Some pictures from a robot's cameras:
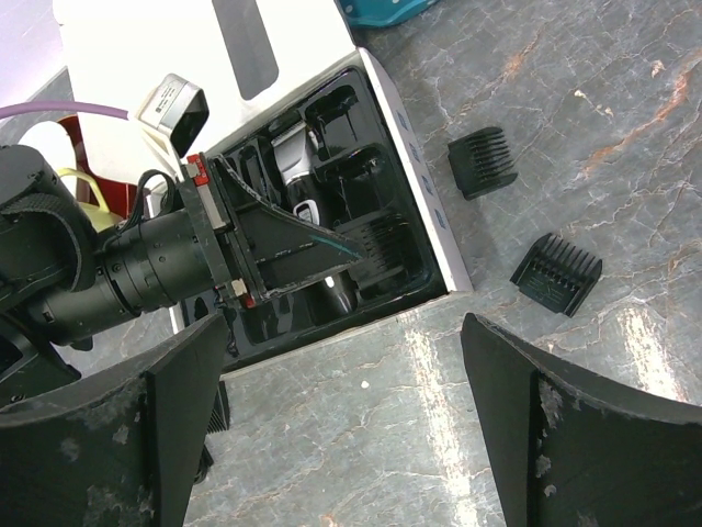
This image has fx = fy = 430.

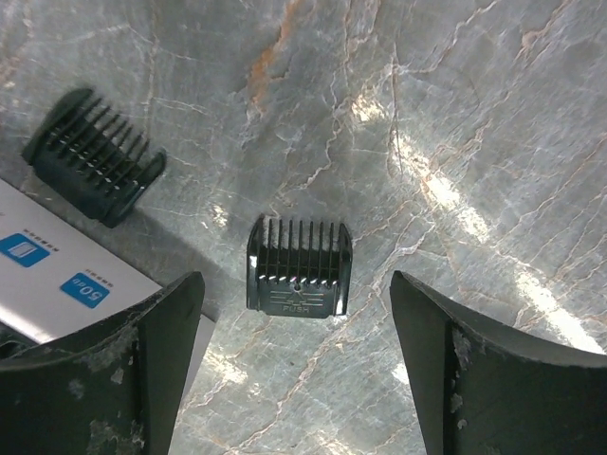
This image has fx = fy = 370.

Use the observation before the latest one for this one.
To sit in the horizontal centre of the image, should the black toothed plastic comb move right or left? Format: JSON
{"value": "left"}
